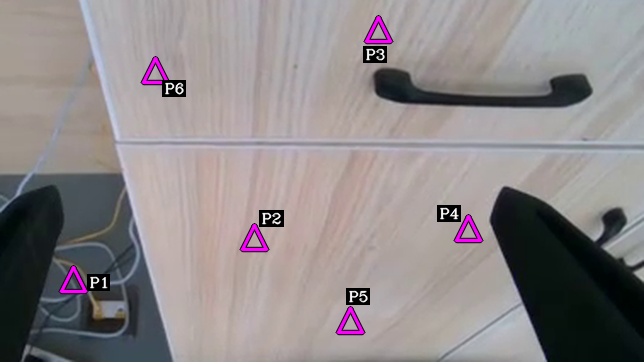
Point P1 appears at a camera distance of 958 millimetres.
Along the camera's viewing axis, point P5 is 693 millimetres out.
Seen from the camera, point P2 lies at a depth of 473 millimetres.
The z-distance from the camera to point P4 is 507 millimetres.
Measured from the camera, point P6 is 296 millimetres away.
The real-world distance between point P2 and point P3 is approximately 231 millimetres.
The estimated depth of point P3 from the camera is 297 millimetres.
